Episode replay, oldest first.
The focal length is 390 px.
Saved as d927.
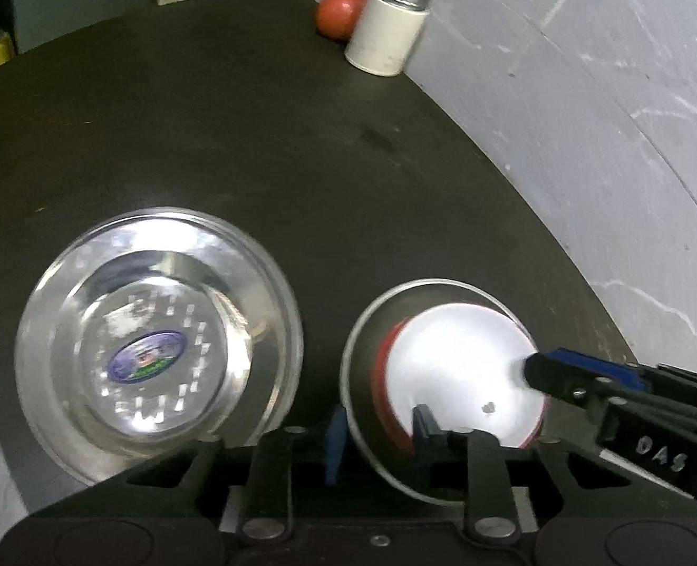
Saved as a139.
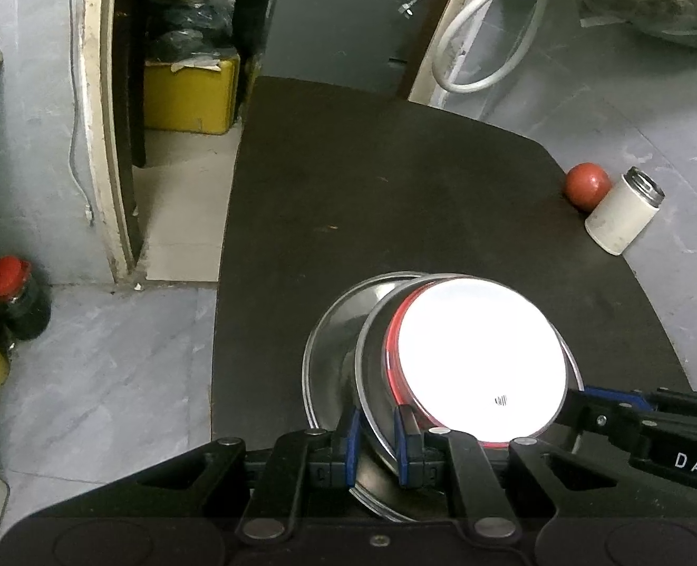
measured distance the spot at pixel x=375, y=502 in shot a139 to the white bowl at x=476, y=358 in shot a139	82 millimeters.
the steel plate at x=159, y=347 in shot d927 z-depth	208 millimeters.
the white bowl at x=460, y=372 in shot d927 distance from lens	168 millimeters.
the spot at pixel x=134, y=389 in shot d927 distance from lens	193 millimeters.
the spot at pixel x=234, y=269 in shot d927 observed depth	225 millimeters.
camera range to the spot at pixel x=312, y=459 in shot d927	89 millimeters.
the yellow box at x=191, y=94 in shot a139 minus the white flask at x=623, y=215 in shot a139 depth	1048 millimeters.
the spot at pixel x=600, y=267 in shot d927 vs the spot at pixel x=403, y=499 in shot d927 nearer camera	The spot at pixel x=403, y=499 in shot d927.
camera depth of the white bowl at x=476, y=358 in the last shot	171 millimeters.
